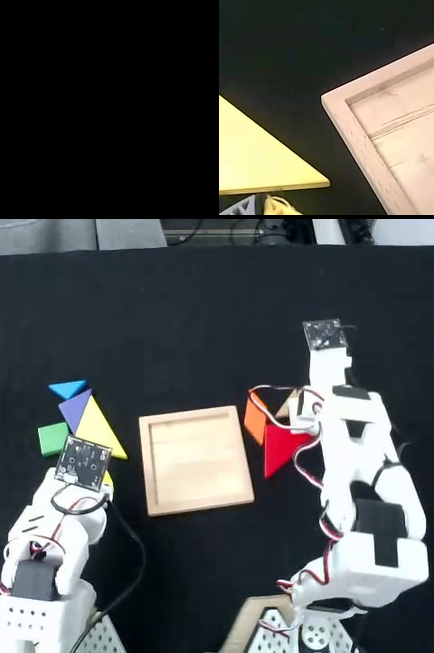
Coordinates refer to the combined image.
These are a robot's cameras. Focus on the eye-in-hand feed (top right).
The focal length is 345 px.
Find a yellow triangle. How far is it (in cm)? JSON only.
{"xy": [247, 156], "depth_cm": 18.1}
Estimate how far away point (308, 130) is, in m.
0.19
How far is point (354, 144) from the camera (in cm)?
17.4
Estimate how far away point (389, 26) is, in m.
0.21
